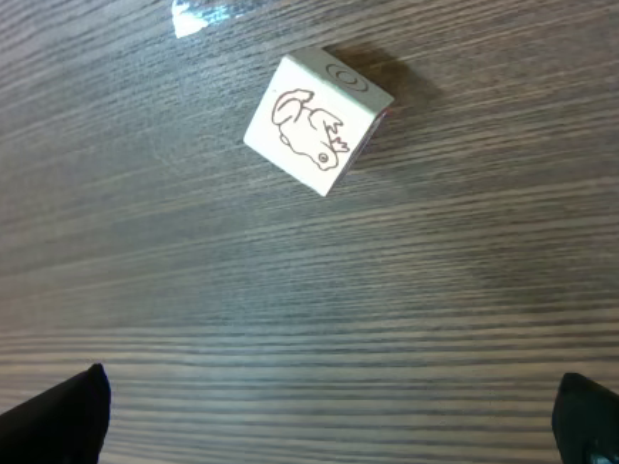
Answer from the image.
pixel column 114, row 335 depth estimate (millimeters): 244
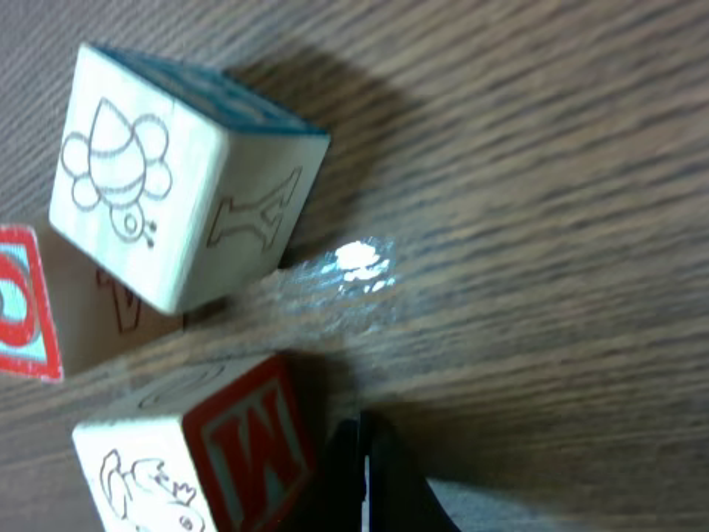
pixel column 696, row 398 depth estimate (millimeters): 71
